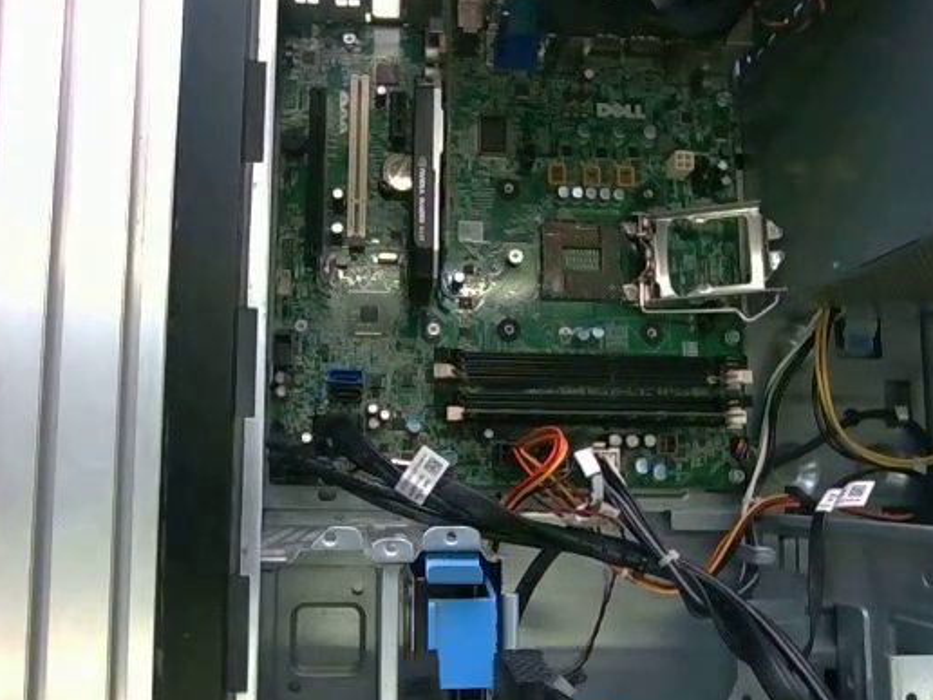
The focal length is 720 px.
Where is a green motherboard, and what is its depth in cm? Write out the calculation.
Location: (566, 147)
Opposite edges: (506, 484), (511, 71)
Apparent span = √((511 − 506)² + (484 − 71)²) = 413 px
Physical span ≈ 21.9 cm
Depth = focal length × physical span / apparent span = 720 × 21.9 / 413 = 38.2 cm
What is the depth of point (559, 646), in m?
0.371
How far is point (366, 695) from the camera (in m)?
0.358
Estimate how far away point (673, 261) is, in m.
0.376
